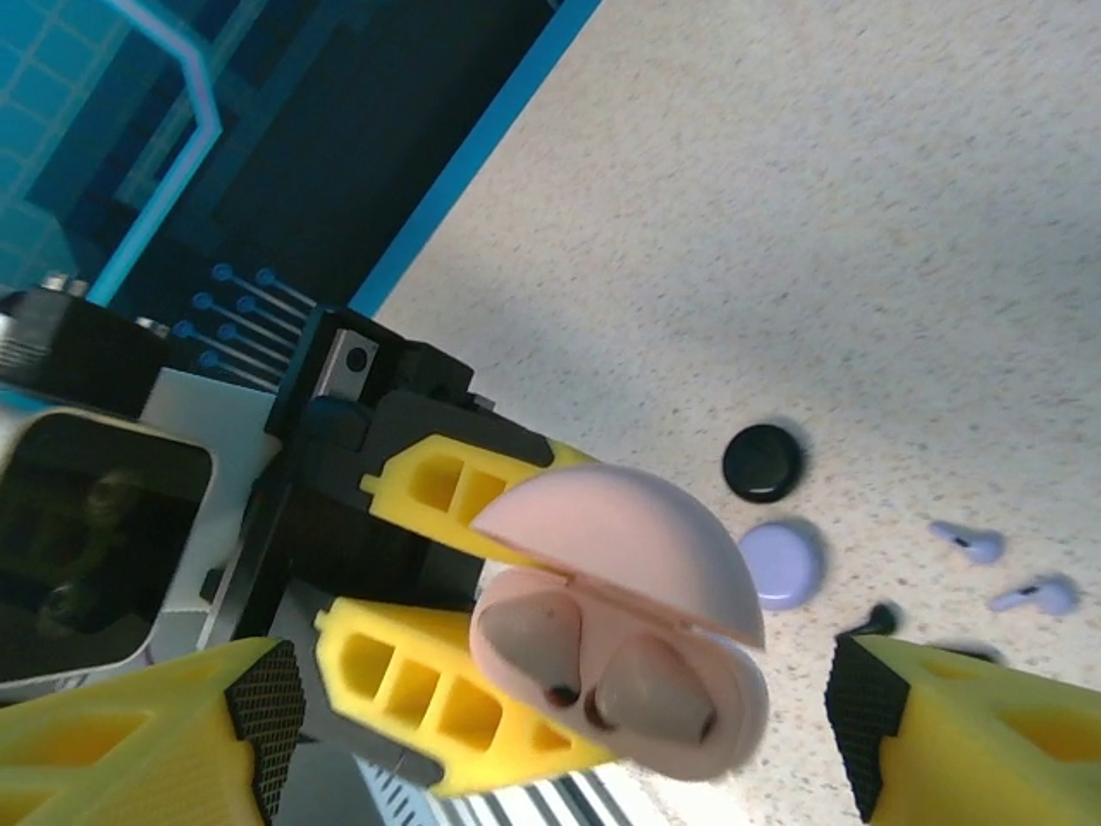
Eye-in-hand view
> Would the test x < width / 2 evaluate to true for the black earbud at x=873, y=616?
no
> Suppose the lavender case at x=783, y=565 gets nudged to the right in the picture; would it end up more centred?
no
